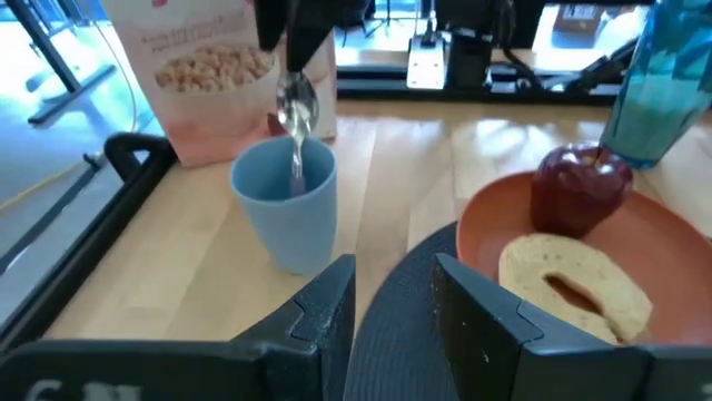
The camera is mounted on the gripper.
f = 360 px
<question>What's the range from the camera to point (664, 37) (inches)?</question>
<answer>12.3 inches.</answer>
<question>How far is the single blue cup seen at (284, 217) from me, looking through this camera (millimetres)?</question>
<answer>249 millimetres.</answer>
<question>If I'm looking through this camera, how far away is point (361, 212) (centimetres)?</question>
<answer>36.5 centimetres.</answer>
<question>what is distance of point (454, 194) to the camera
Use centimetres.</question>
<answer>37.6 centimetres.</answer>
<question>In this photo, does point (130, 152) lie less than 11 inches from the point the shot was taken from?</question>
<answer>No.</answer>
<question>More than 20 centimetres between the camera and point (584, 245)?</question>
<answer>Yes.</answer>
